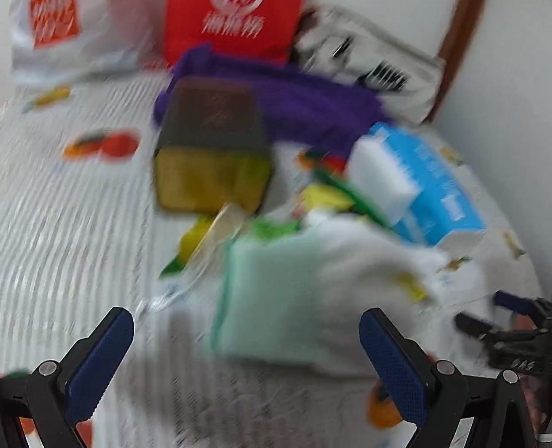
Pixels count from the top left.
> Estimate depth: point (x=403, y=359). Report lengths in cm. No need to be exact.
7 centimetres.
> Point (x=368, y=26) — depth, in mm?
398 millimetres.
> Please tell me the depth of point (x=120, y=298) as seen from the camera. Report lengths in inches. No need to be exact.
6 inches.
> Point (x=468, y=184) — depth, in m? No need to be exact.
0.43 metres.
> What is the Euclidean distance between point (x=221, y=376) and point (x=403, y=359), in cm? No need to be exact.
10 centimetres.
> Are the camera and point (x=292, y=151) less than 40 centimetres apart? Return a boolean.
True
